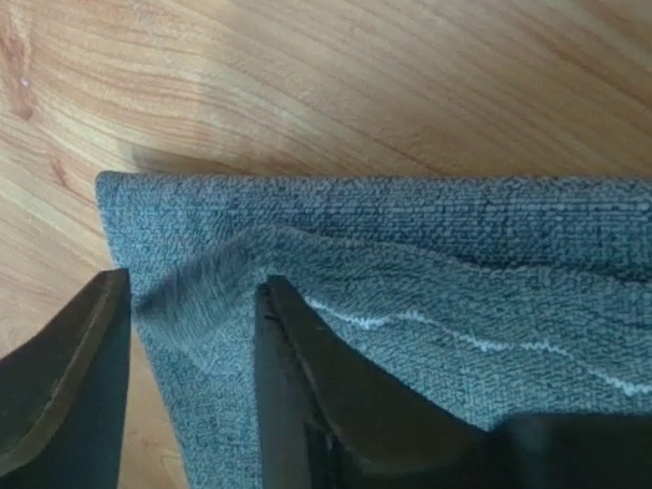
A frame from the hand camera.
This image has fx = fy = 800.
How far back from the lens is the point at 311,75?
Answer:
5.9 inches
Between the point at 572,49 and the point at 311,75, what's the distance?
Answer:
1.9 inches
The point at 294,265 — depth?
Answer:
6.0 inches
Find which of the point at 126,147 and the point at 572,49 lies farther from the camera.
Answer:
the point at 126,147
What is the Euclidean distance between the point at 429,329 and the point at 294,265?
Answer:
1.0 inches
